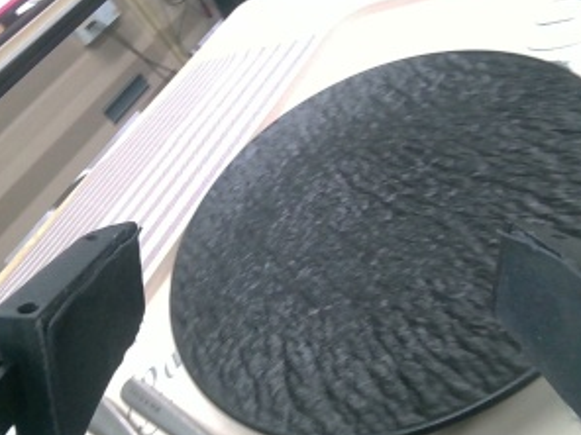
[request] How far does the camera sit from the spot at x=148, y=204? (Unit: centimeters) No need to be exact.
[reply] I'd say 35 cm.
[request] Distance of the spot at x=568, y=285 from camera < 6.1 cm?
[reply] No
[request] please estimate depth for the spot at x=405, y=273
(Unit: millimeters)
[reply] The spot at x=405, y=273 sits about 169 mm away.
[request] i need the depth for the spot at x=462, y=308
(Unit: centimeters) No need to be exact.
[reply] 15 cm, roughly.
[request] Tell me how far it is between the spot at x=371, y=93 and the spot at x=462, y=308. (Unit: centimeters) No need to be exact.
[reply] About 15 cm apart.
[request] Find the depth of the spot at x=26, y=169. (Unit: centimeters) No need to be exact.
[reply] Its depth is about 131 cm.
